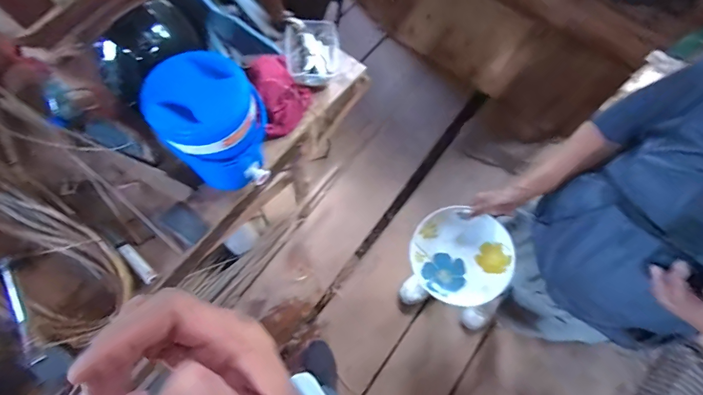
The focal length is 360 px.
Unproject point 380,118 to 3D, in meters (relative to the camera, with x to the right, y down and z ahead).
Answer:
(0.140, -0.375, 1.723)

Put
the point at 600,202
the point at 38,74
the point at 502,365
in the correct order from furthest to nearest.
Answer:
1. the point at 502,365
2. the point at 38,74
3. the point at 600,202

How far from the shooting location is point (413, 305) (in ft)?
4.452

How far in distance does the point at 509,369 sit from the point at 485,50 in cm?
135.1

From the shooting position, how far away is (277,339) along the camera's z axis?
4.379 ft

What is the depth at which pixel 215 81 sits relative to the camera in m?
0.611

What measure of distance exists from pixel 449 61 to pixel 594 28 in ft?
1.979

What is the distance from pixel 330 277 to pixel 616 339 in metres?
0.941

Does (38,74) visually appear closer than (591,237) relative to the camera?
No

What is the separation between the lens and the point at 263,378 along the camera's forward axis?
0.629ft

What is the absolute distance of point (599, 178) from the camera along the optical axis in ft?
1.991

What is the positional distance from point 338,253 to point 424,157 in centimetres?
55.9

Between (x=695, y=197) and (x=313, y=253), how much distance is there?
113.6 cm

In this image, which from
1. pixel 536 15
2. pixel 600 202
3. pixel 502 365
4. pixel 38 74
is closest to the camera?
pixel 600 202

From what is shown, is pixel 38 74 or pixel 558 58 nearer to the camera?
pixel 38 74

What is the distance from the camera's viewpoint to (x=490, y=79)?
66.04 inches

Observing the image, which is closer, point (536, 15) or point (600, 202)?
point (600, 202)

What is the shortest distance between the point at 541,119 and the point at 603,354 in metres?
0.970

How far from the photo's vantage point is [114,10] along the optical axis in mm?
531

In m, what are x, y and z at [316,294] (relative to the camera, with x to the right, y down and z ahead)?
(-0.134, 0.371, 1.391)

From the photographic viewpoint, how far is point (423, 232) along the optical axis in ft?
2.622

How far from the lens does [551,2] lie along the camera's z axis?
1419 mm

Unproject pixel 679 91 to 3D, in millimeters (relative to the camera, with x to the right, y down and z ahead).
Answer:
(459, -149, 509)
